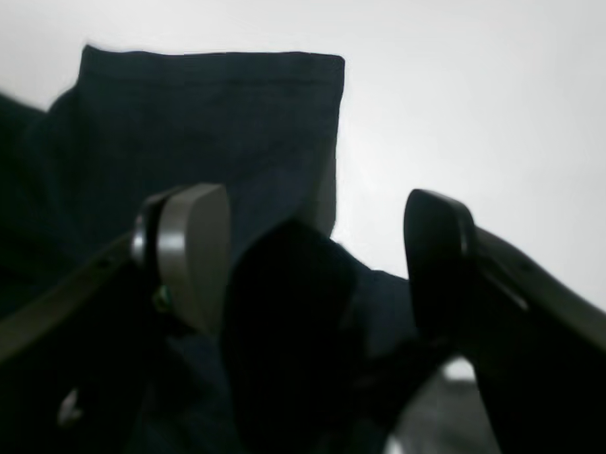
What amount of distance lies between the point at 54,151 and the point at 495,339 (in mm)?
251

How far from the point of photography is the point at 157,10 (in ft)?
0.794

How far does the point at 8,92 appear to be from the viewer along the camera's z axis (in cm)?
25.4

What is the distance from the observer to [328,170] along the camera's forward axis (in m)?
0.201

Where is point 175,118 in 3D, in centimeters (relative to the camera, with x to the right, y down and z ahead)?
(-7.4, -6.3, 21.2)

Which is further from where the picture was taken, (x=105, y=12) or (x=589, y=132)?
(x=105, y=12)

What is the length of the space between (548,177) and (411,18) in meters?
0.117

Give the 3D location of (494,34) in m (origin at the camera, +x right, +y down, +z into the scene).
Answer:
(0.105, -0.105, 0.194)

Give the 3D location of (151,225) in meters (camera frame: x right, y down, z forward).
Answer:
(-0.033, 0.000, 0.081)

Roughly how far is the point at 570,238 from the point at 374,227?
0.321 ft

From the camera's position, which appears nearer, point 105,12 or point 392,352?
point 392,352

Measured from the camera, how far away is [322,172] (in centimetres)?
20.0

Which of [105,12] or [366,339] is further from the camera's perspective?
[105,12]

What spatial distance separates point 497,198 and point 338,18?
0.459 feet

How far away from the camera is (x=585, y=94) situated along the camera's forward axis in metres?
0.182

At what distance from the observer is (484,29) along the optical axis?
196 millimetres

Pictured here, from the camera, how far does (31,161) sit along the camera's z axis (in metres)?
0.225

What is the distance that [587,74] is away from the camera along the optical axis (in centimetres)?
18.2

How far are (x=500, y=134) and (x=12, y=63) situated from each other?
33.0 cm

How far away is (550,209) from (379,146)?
0.094 m

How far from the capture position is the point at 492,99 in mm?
192
